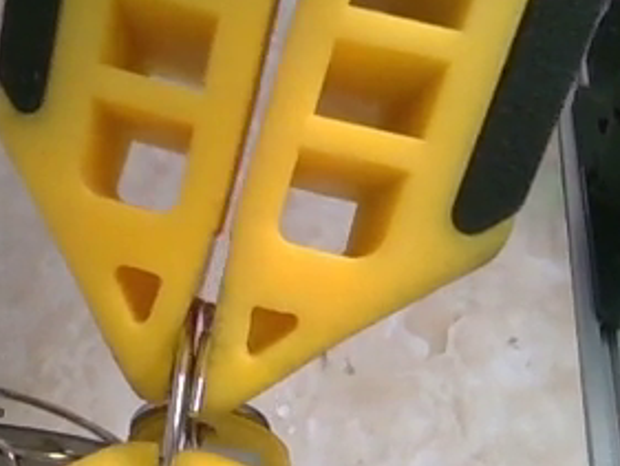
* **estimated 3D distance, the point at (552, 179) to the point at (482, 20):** 50.4 centimetres
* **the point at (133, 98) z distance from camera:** 8.6 centimetres
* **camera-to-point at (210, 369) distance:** 9.4 centimetres
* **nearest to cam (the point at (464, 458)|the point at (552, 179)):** the point at (464, 458)
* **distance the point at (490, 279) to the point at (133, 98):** 44.6 centimetres
